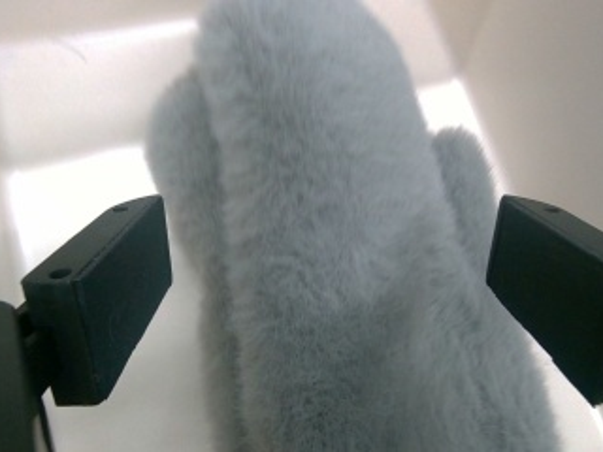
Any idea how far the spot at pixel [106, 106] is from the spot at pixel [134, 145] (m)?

approx. 0.022 m

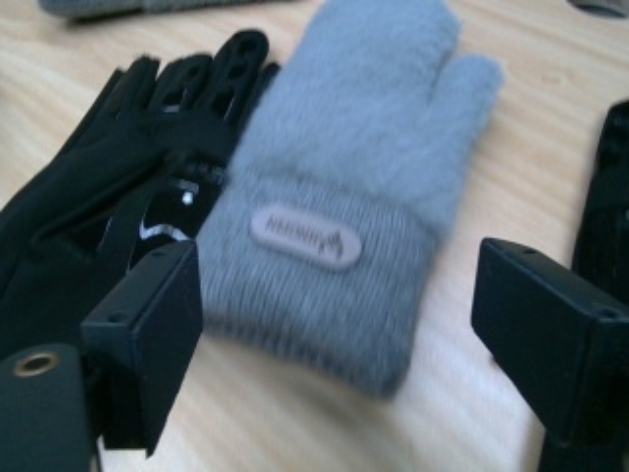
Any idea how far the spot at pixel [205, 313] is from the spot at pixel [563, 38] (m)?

approx. 0.258 m

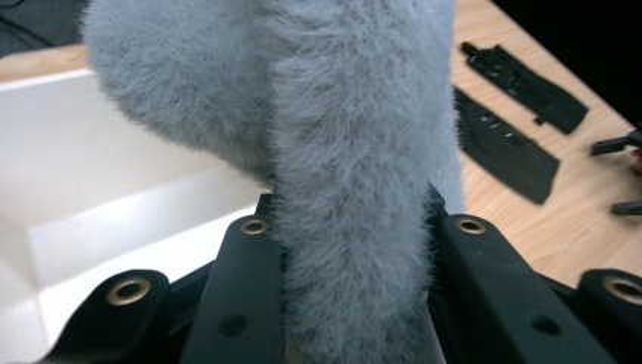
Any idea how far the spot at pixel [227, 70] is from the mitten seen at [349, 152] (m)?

approx. 0.043 m

